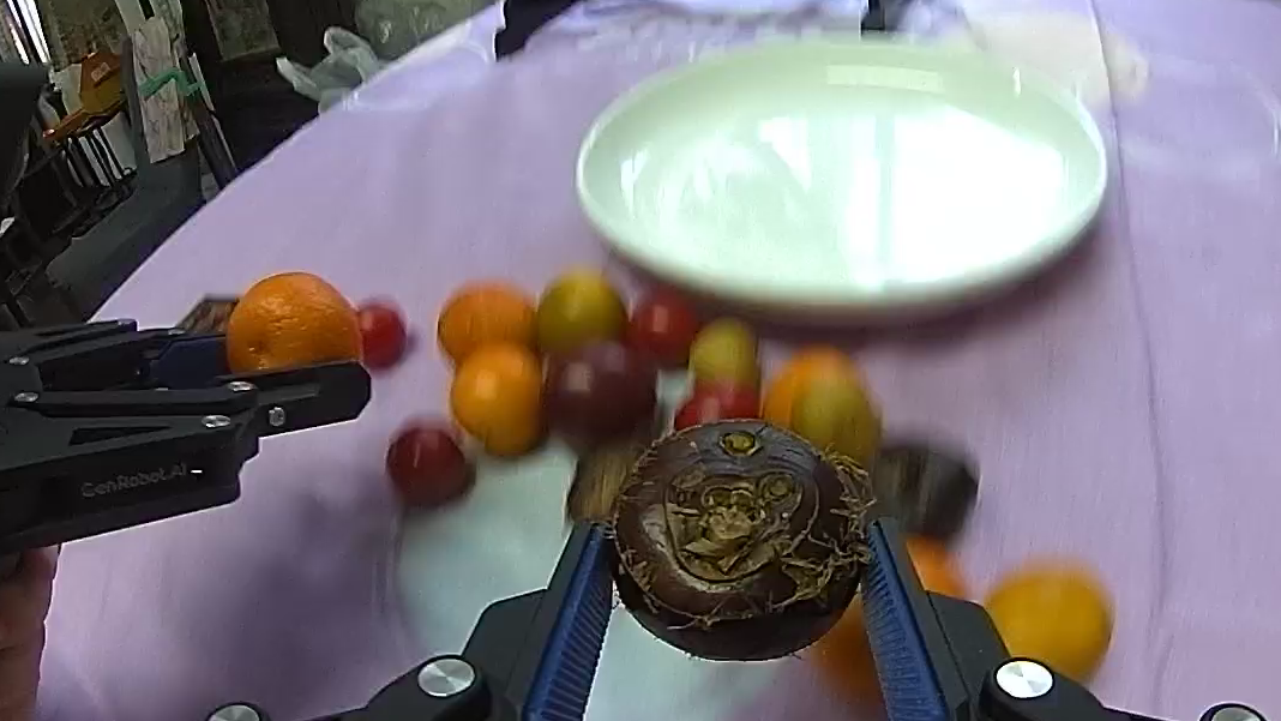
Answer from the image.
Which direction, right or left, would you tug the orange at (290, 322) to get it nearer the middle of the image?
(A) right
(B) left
(A)
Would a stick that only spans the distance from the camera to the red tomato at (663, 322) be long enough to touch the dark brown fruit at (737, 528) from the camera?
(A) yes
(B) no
(A)
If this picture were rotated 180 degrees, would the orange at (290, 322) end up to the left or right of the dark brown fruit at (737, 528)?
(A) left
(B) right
(B)
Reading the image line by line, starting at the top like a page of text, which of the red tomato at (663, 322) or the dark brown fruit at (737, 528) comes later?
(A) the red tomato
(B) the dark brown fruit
(B)
